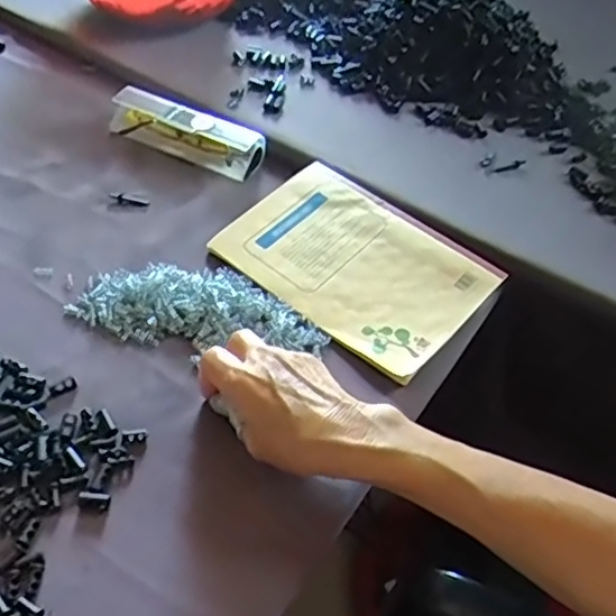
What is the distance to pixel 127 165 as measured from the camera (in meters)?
0.641

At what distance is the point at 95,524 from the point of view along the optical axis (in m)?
0.390

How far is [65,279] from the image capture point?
532 millimetres

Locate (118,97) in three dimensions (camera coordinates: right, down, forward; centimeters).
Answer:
(-18.9, -21.0, 67.4)

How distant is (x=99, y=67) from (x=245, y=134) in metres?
0.226

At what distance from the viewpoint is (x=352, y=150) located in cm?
68.0

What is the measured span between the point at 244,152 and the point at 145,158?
9.7cm

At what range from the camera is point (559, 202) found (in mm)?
663

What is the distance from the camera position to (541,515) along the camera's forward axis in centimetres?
36.5

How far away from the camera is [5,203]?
0.591 m

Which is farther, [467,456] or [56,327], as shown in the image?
[56,327]

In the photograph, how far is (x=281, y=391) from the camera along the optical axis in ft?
1.307

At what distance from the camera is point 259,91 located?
29.10 inches

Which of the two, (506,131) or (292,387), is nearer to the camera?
(292,387)

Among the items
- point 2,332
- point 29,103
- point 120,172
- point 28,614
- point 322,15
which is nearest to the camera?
point 28,614

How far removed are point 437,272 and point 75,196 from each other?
331 mm

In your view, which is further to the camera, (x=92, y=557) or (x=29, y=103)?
(x=29, y=103)

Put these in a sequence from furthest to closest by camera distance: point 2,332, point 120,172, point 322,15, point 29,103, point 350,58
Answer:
point 322,15, point 350,58, point 29,103, point 120,172, point 2,332

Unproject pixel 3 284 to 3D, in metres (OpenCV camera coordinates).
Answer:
(-0.237, -0.018, 0.522)

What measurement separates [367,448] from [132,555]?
0.149 m

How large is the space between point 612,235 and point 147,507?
0.487 metres

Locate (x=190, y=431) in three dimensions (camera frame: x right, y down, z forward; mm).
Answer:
(-79, 83, 447)

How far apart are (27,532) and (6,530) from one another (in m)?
0.012
